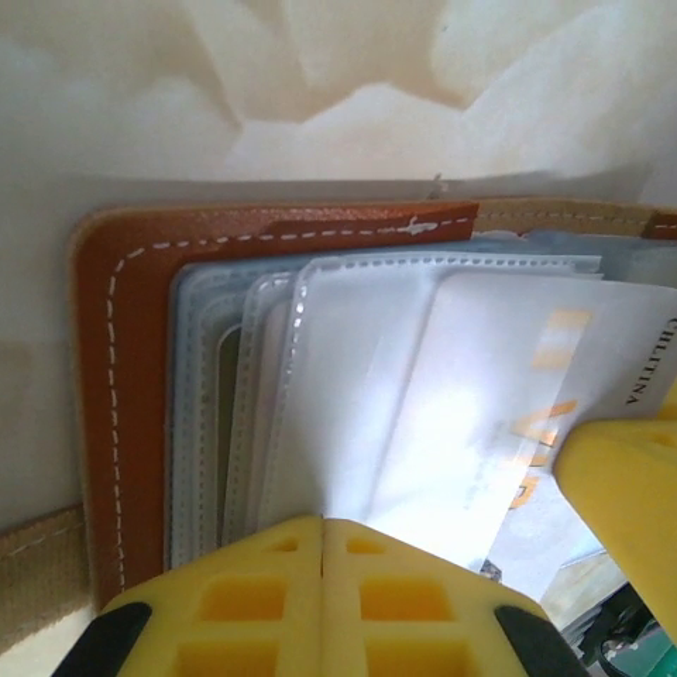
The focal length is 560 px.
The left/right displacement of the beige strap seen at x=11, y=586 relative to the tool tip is 42 millimetres to the left.
